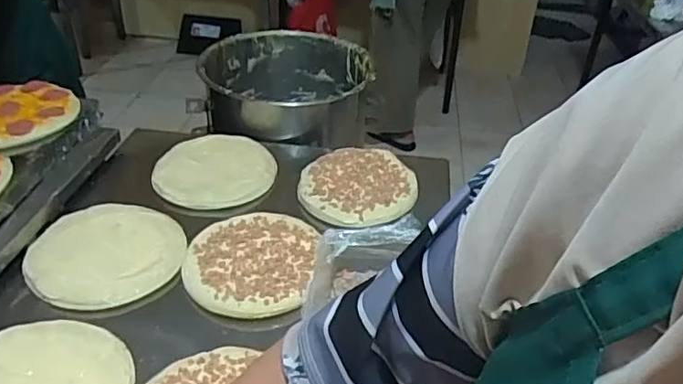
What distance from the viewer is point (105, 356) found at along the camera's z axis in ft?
2.211

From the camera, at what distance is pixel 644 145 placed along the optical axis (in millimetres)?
207

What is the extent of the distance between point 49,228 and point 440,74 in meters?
2.265

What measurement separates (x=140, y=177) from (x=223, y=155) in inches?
5.56

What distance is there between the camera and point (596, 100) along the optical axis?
24.0 cm

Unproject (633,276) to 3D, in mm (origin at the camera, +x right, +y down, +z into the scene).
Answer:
(107, 31, 206)

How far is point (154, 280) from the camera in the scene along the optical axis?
2.527 ft

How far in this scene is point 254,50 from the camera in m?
1.306

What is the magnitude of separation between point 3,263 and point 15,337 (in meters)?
0.121

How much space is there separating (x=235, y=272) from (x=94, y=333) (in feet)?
0.607

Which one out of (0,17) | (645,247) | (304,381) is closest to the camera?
(645,247)

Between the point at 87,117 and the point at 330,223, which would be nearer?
the point at 330,223

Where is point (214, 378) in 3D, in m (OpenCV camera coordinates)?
(-0.142, 0.207, 0.645)

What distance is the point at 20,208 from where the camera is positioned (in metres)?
0.812

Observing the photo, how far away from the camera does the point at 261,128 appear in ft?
3.558

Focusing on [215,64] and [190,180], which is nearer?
[190,180]

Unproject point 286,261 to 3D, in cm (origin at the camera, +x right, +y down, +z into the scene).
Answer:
(-7.7, 9.7, 80.6)

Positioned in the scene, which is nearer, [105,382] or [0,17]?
[105,382]

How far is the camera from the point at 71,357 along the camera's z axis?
66.7cm

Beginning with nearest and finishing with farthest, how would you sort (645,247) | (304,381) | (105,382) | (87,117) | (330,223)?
(645,247), (304,381), (105,382), (330,223), (87,117)

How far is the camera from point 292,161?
3.542 feet

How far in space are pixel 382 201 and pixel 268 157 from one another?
22.6 cm

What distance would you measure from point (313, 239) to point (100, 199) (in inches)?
13.06
